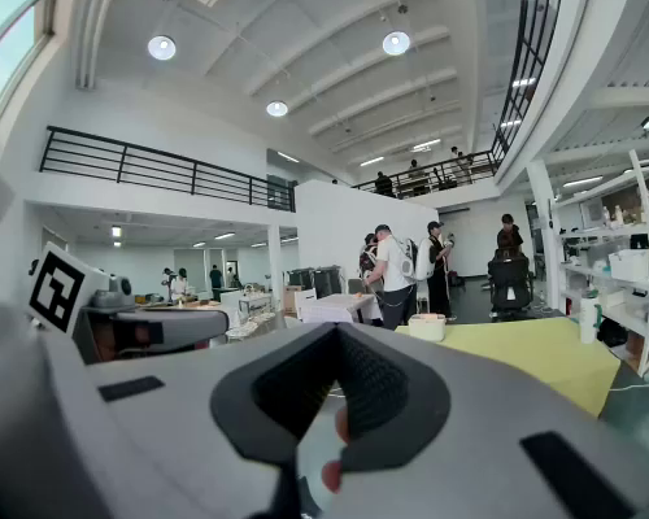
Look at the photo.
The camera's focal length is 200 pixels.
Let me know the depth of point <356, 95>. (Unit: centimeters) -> 487.5 cm
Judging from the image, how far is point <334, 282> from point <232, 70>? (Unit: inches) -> 241.4 in
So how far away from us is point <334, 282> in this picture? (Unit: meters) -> 4.654 m
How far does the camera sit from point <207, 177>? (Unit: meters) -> 3.974 m
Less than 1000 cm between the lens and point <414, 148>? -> Yes
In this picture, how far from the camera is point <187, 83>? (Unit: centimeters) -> 313.4 cm
